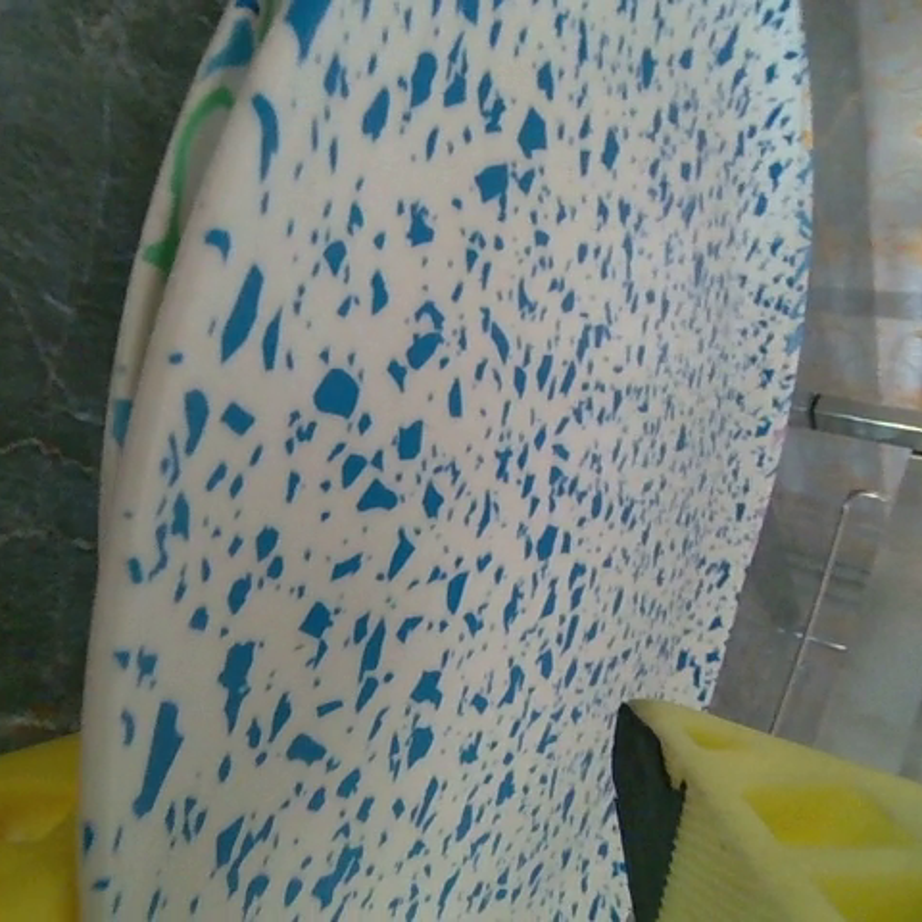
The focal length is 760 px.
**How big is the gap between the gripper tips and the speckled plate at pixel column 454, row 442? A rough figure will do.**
4 centimetres

